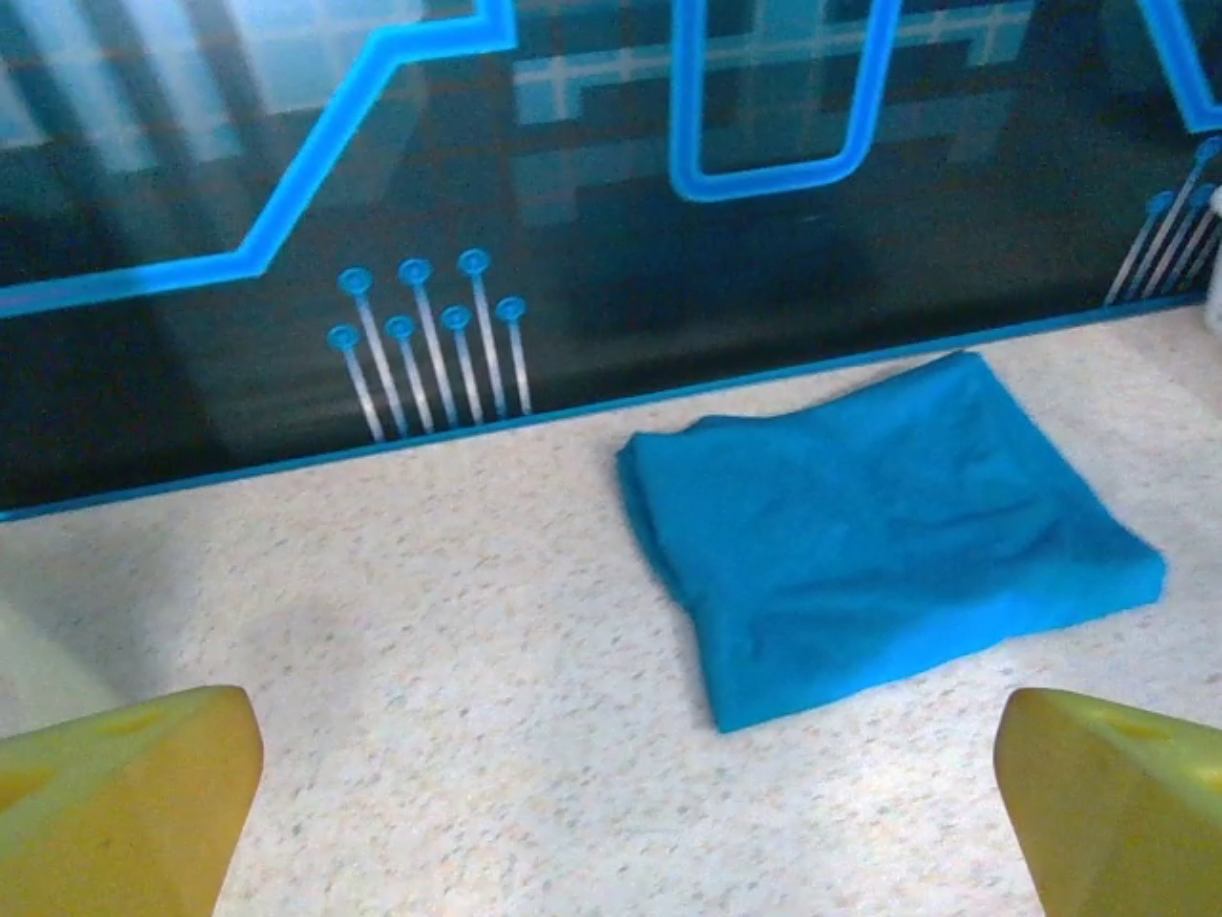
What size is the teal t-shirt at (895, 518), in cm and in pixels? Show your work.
Actual size ~ 26.6 cm
Edge pixels: (668, 589), (1071, 464)
Size in the image = sqrt((1071 - 668)**2 + (589 - 464)**2) = 422 px
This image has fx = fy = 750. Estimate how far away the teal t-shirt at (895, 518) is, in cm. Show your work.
Distance = focal length * actual size / size in the image = 750 * 26.6 / 422 = 47.3 cm
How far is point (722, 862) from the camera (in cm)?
34.5
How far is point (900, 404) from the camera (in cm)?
50.1
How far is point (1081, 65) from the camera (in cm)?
46.5
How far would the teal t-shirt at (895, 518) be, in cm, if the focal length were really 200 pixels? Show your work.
Distance = focal length * actual size / size in the image = 200 * 26.6 / 422 = 12.6 cm
